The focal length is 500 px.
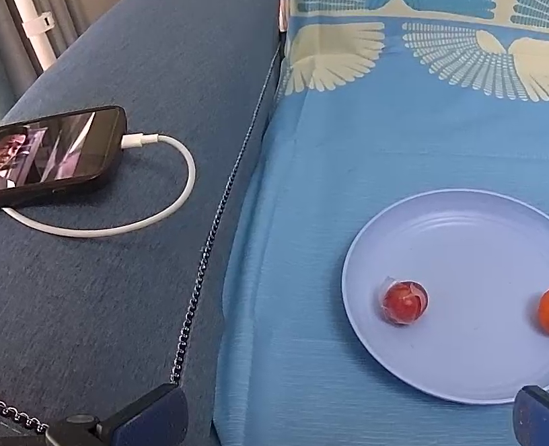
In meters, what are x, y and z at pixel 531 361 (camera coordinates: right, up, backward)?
(0.181, -0.098, -0.312)

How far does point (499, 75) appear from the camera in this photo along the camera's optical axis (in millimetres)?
574

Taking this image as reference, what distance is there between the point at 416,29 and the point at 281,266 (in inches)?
16.51

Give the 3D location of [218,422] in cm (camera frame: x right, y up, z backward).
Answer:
(-4.0, -13.0, -31.1)

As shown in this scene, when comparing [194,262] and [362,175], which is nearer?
[194,262]

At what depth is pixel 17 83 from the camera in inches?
31.18

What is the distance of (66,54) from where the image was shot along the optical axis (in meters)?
0.425

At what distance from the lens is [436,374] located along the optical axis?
320 millimetres

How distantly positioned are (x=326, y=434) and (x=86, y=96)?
0.296 meters

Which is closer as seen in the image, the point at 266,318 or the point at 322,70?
the point at 266,318

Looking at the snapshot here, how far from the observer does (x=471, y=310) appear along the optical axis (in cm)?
35.2

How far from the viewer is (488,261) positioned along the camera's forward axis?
1.243 ft

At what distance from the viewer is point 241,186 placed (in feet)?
1.549

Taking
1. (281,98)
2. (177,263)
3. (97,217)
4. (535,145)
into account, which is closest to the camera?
(97,217)

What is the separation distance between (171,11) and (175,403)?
0.437m

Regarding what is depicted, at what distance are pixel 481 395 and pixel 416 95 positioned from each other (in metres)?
0.380

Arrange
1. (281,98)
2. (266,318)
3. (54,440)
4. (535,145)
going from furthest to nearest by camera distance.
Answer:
(281,98)
(535,145)
(266,318)
(54,440)

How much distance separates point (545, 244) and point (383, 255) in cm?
13.9

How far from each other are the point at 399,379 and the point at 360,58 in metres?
0.454

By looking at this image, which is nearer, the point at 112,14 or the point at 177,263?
the point at 177,263

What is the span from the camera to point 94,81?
0.367m

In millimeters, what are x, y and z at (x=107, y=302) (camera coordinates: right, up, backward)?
(-94, -42, -266)

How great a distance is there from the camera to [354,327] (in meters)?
0.337
